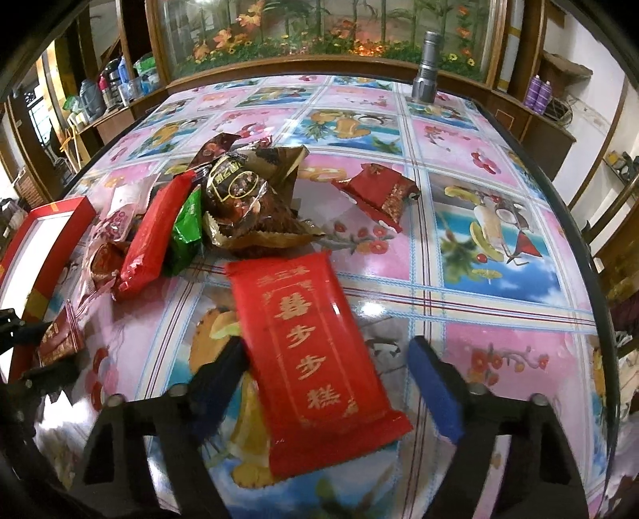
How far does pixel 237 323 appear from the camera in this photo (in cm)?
12.7

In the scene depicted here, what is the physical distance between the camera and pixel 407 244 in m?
0.157

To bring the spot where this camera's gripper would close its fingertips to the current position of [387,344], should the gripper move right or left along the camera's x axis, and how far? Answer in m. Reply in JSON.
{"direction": "right", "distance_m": 0.030}

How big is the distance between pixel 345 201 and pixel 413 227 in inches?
2.14

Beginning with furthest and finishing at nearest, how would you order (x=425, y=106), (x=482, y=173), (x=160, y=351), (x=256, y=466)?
(x=425, y=106) > (x=482, y=173) > (x=160, y=351) > (x=256, y=466)

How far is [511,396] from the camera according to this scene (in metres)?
0.098

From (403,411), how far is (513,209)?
8.35 inches

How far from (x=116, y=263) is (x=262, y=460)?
0.526 feet

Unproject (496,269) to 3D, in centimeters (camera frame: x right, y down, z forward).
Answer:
(12.1, -0.4, 14.5)

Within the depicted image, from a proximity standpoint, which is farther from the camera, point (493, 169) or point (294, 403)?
point (493, 169)

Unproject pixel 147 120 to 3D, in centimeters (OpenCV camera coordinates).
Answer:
(-42.1, -36.3, 37.5)

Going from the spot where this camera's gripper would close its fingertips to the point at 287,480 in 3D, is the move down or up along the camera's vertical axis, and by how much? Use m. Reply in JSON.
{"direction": "down", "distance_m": 0.057}

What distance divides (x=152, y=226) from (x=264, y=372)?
0.118m

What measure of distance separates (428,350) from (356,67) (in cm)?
127.1

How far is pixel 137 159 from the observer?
0.831ft

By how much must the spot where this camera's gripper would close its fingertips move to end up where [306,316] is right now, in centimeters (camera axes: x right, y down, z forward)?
(-1.0, -1.7, -1.8)

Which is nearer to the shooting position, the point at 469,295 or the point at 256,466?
the point at 256,466

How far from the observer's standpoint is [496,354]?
0.113 metres

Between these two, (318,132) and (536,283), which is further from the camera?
(318,132)

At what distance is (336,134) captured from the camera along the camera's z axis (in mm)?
245

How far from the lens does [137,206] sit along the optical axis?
174 mm

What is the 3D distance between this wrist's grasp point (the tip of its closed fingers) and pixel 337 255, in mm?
54

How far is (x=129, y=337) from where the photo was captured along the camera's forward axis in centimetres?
11.8

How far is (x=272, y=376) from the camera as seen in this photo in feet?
0.319

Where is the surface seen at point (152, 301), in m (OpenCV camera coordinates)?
(-0.115, 0.018, 0.133)

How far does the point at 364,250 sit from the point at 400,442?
0.372ft

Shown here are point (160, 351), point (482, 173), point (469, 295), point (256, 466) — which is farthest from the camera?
point (482, 173)
